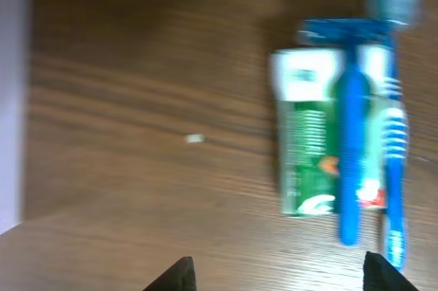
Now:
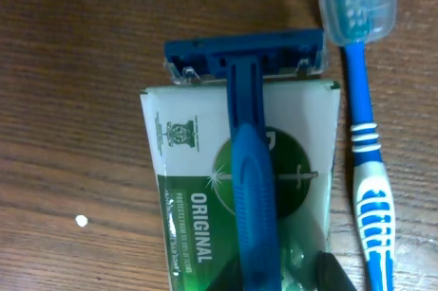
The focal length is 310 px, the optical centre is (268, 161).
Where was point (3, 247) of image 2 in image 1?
[130, 157]
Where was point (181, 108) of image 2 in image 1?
[304, 53]
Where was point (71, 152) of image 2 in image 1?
[195, 87]
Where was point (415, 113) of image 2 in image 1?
[415, 76]
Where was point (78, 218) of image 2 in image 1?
[192, 136]
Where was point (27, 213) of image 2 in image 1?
[153, 131]
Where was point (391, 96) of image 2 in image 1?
[403, 65]
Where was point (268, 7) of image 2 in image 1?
[336, 4]
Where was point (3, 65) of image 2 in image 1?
[157, 24]
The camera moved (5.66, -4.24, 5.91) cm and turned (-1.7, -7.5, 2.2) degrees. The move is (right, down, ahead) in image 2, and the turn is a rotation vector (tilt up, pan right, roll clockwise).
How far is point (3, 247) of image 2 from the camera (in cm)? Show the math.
Match in image 1: (130, 157)
Lens distortion: small
Corrected for the turn = (130, 157) rotated by (1.7, 7.5, -2.2) degrees = (176, 152)
Parallax in x = 176 - 3 = 173 px
Pixels from centre = 176 - 268 = -92 px
Depth = (focal length × move right - pixels from centre × move ahead) / parallax = (310 × 5.66 - (-92) × 5.91) / 173 = (1754.6 - (-543.72)) / 173 = 2298.32 / 173 = 13.3 cm
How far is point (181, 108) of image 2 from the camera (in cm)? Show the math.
Match in image 1: (304, 53)
Lens distortion: small
Corrected for the turn = (304, 53) rotated by (1.7, 7.5, -2.2) degrees = (342, 38)
Parallax in x = 342 - 181 = 161 px
Pixels from centre = 342 - 268 = 74 px
Depth = (focal length × move right - pixels from centre × move ahead) / parallax = (310 × 5.66 - 74 × 5.91) / 161 = (1754.6 - 437.34) / 161 = 1317.26 / 161 = 8.2 cm
